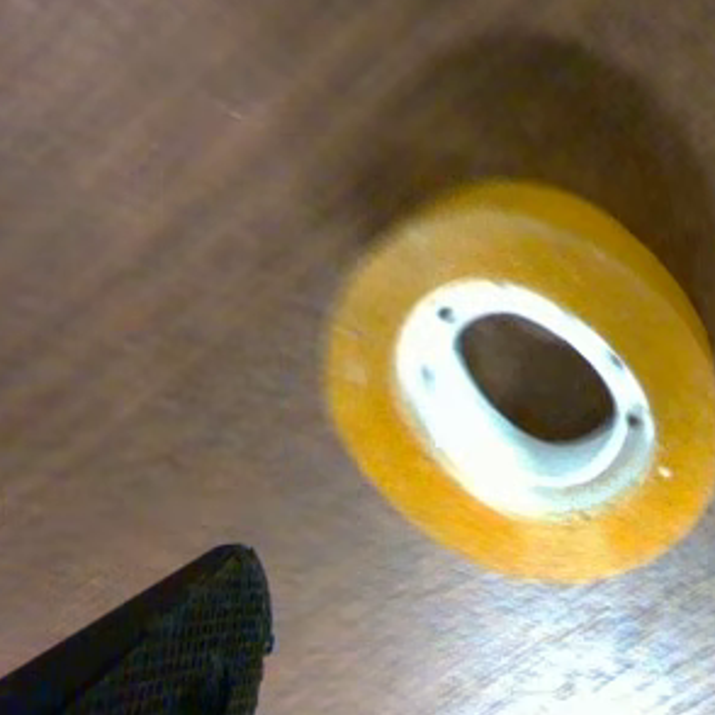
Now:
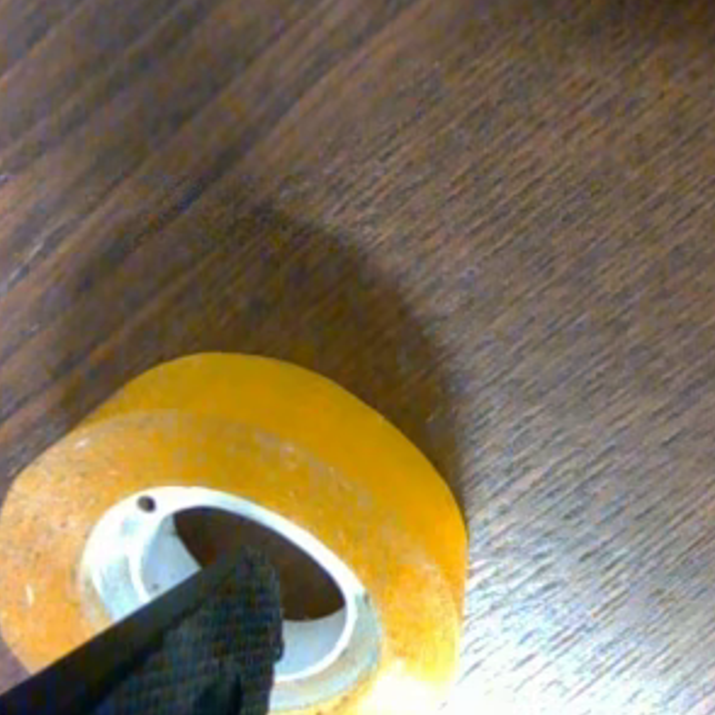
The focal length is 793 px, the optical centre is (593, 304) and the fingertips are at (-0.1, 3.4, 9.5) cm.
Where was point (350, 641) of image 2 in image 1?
[619, 454]
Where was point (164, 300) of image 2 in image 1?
[474, 131]
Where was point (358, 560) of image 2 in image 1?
[644, 370]
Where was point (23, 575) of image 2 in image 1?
[350, 351]
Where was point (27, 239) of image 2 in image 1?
[363, 72]
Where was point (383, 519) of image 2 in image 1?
[670, 331]
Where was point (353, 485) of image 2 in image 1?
[649, 296]
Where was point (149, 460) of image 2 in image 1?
[470, 258]
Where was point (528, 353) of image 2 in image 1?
out of view
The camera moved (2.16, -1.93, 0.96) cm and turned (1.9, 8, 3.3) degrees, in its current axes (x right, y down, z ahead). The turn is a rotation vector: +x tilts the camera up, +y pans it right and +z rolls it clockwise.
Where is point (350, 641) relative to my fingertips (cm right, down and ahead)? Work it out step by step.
In image 1: (619, 454)
Lens distortion: small
With the camera's turn undone = (619, 454) rotated by (-1.9, -8, -3.3) degrees = (517, 484)
Disparity in x = 517 - 350 = 167 px
Pixels from centre = 517 - 593 = -76 px
Depth = (focal length * move right - pixels from centre * move ahead) / disparity = (793 * 2.16 - (-76) * 0.96) / 167 = (1712.88 - (-72.96)) / 167 = 1785.84 / 167 = 10.7 cm
Right of the camera = (x - centre x) * depth / focal length = (350 - 593) * 10.7 / 793 = -3.3 cm
Down from the camera = (y - centre y) * depth / focal length = (641 - 304) * 10.7 / 793 = 4.5 cm
Offset = (right, down, depth) - fingertips = (-3.3, 4.5, 10.7) - (-0.1, 3.4, 9.5) = (-3.2, 1.1, 1.2) cm
Between the fingers? maybe
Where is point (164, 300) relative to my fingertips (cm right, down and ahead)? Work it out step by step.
In image 1: (474, 131)
Lens distortion: small
With the camera's turn undone = (474, 131) rotated by (-1.9, -8, -3.3) degrees = (349, 164)
Disparity in x = 349 - 164 = 185 px
Pixels from centre = 349 - 593 = -244 px
Depth = (focal length * move right - pixels from centre * move ahead) / disparity = (793 * 2.16 - (-244) * 0.96) / 185 = (1712.88 - (-234.24)) / 185 = 1947.12 / 185 = 10.5 cm
Right of the camera = (x - centre x) * depth / focal length = (164 - 593) * 10.5 / 793 = -5.7 cm
Down from the camera = (y - centre y) * depth / focal length = (300 - 304) * 10.5 / 793 = -0.1 cm
Offset = (right, down, depth) - fingertips = (-5.7, -0.1, 10.5) - (-0.1, 3.4, 9.5) = (-5.6, -3.5, 1.0) cm
Between the fingers? no
